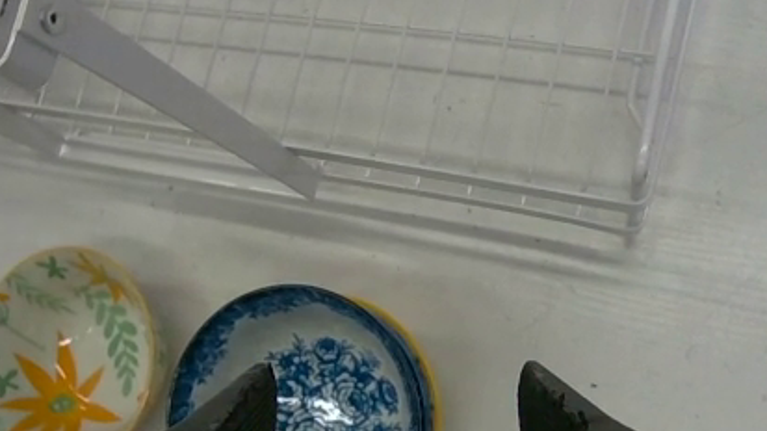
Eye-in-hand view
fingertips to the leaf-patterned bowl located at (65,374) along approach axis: 15 centimetres.
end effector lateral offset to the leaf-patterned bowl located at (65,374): Left: 20 centimetres.
